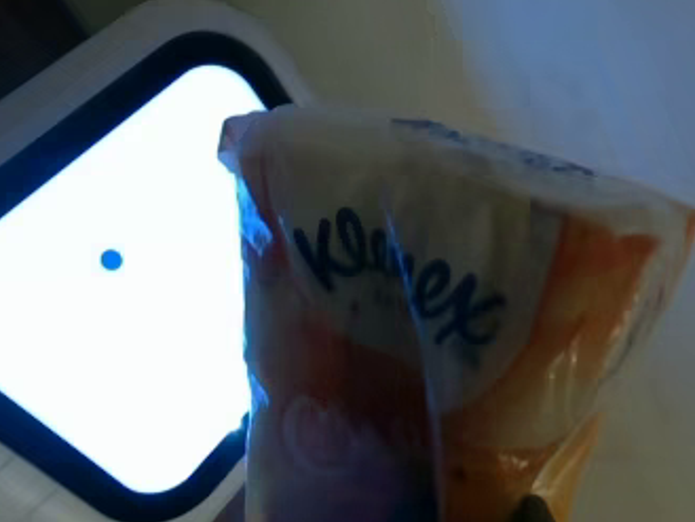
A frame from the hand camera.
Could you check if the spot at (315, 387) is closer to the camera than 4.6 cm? no
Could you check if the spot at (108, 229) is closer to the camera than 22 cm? yes
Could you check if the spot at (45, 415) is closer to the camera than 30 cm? yes
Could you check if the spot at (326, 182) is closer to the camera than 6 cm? no
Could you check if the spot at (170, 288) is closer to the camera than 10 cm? no
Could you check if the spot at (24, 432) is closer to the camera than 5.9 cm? no
